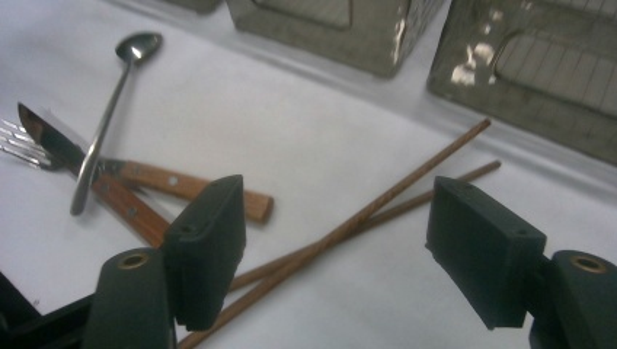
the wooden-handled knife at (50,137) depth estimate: 8 inches.
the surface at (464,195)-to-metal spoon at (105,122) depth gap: 5 inches.
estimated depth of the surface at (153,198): 8 inches.
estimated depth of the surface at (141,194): 8 inches.
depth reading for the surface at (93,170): 8 inches.
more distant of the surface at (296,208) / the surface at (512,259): The surface at (296,208).
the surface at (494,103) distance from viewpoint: 8 inches.
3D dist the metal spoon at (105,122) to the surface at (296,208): 6 inches.
